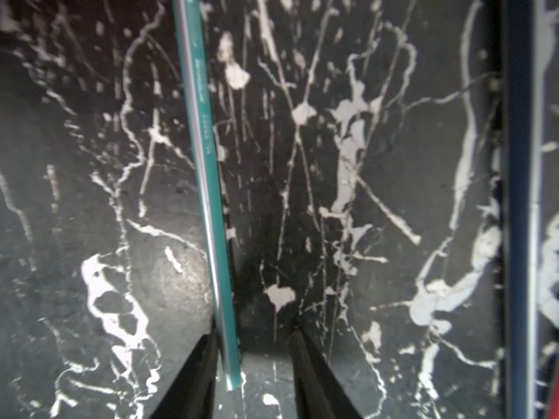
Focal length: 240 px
| true distance the point at (x=74, y=286) to the point at (x=83, y=137) | 6 centimetres |
| distance from camera to the point at (x=83, y=137) | 8 centimetres |
| camera-to-point at (x=39, y=356) distance | 10 centimetres |
| distance between the point at (x=514, y=378) and the point at (x=39, y=356) | 20 centimetres |
| estimated depth of the point at (x=275, y=254) | 9 centimetres |
| the point at (x=275, y=254) distance from the point at (x=449, y=304) | 7 centimetres |
